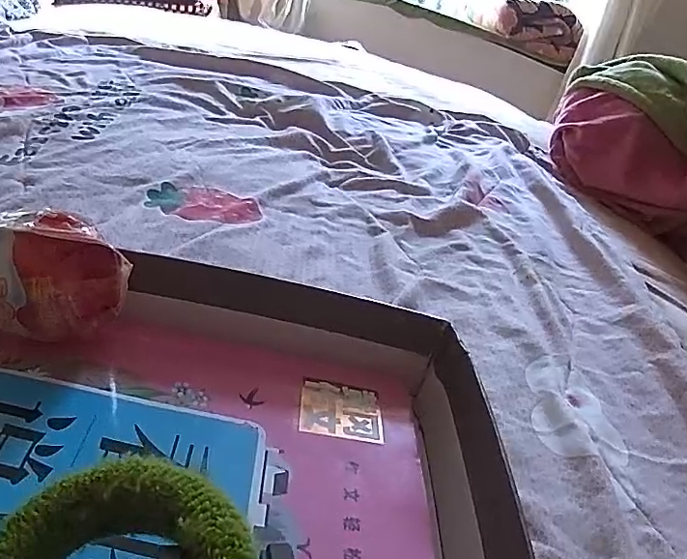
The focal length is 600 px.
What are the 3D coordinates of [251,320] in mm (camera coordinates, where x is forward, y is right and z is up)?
(244, -38, -17)

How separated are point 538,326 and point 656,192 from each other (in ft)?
1.705

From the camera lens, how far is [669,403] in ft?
1.056

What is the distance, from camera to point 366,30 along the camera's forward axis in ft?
8.458

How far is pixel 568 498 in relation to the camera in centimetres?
21.7

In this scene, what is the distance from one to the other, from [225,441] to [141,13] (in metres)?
1.382

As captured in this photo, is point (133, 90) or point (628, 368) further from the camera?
point (133, 90)

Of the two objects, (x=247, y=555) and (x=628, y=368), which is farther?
(x=628, y=368)

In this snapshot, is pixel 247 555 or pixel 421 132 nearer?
pixel 247 555

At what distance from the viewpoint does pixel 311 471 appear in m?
0.189

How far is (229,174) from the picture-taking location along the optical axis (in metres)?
0.424

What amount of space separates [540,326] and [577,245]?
0.578 ft

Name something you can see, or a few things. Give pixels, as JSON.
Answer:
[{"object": "fuzzy green ring", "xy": [129, 497]}]

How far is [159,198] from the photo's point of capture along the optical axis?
14.29 inches

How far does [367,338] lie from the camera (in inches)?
9.80

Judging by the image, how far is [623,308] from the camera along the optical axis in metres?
0.409

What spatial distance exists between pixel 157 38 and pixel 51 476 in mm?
915

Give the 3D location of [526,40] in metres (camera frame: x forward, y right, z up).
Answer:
(2.626, 0.908, 1.178)
